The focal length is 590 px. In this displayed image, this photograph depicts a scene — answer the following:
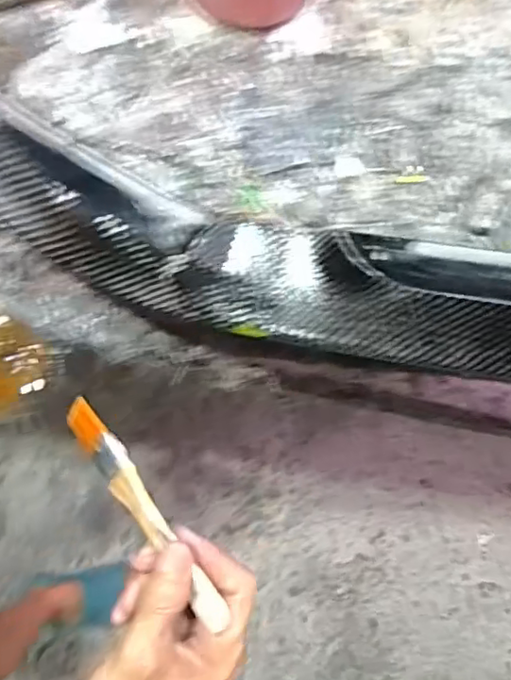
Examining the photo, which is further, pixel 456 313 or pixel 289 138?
pixel 289 138

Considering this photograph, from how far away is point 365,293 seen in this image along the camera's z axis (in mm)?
445

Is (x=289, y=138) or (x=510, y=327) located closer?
(x=510, y=327)

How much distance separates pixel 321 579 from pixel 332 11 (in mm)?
1042

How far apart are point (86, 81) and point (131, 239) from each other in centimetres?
27.3

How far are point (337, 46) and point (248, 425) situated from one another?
824mm

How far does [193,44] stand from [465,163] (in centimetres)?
31.9

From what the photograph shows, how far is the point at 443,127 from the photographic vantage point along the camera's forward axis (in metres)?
0.61

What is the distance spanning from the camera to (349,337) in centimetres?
46.2

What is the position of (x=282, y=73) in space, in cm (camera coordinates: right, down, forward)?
(2.9, -28.7, 63.4)

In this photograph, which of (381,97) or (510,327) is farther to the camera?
(381,97)

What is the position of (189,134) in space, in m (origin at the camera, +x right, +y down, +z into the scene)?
(-0.069, -0.214, 0.613)

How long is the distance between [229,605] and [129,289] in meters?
0.26

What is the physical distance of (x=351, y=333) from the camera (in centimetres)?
46.1

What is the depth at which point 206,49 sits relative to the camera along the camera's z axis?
2.117ft

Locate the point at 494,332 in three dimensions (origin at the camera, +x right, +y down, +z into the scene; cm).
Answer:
(18.0, -0.6, 44.0)

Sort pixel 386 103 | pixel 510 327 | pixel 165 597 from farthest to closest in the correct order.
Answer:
pixel 386 103
pixel 510 327
pixel 165 597

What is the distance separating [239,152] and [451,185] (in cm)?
21.5

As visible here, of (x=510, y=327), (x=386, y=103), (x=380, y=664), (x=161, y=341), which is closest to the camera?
(x=510, y=327)

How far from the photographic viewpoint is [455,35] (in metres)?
0.64

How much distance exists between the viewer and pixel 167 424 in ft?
4.20

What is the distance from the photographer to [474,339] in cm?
44.5

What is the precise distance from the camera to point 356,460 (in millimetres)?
1274
